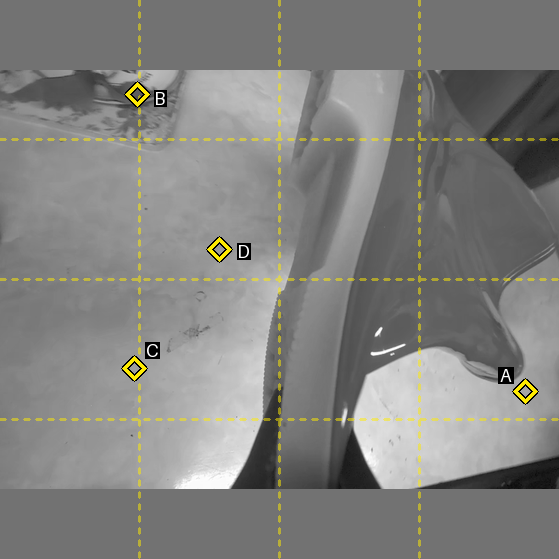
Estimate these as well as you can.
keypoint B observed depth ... 14 in.
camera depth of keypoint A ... 15 in.
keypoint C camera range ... 11 in.
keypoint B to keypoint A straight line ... 30 in.
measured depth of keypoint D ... 13 in.
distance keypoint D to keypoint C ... 6 in.
